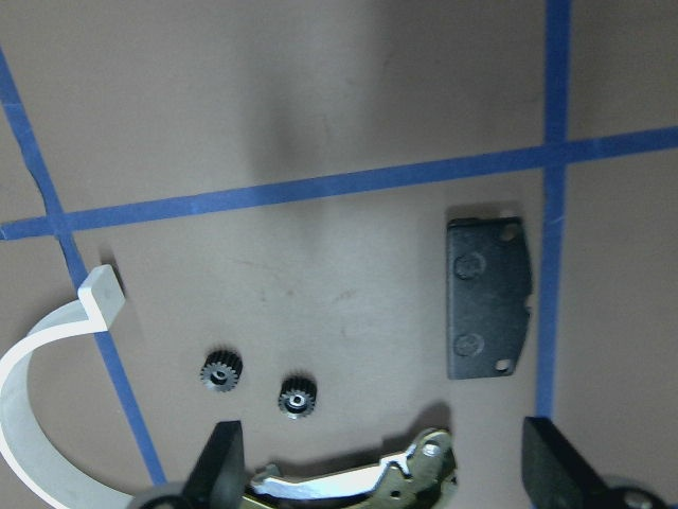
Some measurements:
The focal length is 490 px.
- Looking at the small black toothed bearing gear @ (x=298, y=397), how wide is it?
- About 2.1 cm
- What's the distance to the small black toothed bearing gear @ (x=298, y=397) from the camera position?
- About 27.9 cm
